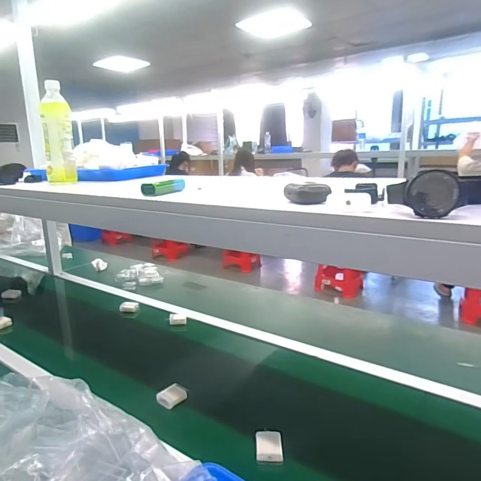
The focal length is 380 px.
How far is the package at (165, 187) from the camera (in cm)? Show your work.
Opposite edges: (140, 191), (185, 184)
Real size ≈ 7.3 cm
Apparent size = √((185 - 140)² + (191 - 184)²) = 46 px
Distance from the camera = focal length · real size / apparent size = 380 · 7.3 / 46 = 60.3 cm
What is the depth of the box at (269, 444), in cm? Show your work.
Opposite edges: (269, 430), (269, 463)
Real size ≈ 5.4 cm
Apparent size = 463 - 430 = 33 px
Distance from the camera = focal length · real size / apparent size = 380 · 5.4 / 33 = 62.2 cm
